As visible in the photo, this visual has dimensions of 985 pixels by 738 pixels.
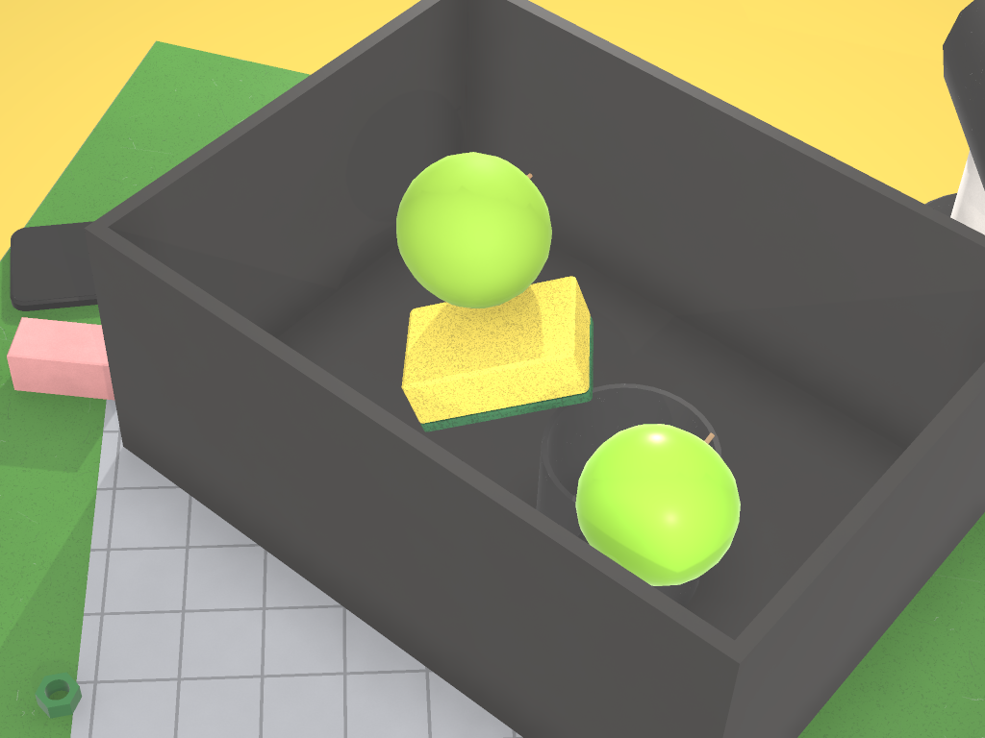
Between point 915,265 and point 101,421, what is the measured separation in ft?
1.533

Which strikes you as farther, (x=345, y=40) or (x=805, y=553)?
(x=345, y=40)

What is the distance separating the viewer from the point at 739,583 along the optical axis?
39.43 inches

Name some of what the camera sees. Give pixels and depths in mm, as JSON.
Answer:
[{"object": "sponge", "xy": [499, 356], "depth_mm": 948}]

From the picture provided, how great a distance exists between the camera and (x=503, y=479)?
104.6 centimetres

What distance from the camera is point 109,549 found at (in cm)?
100.8

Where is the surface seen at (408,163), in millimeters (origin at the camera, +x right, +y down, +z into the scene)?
(-52, -126, 1136)

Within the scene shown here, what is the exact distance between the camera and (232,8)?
7.887 ft

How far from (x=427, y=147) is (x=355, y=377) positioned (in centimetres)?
15.5

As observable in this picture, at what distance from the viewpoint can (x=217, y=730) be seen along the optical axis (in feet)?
3.061

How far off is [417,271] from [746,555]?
0.799ft

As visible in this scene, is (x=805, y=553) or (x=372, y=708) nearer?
(x=372, y=708)

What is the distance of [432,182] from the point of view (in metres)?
0.934

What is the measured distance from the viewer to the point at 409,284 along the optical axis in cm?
115.0

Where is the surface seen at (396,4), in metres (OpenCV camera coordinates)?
(-0.125, -0.477, 2.421)

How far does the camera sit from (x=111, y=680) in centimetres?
95.1

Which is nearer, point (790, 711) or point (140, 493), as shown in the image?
point (790, 711)

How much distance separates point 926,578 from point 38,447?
502 millimetres
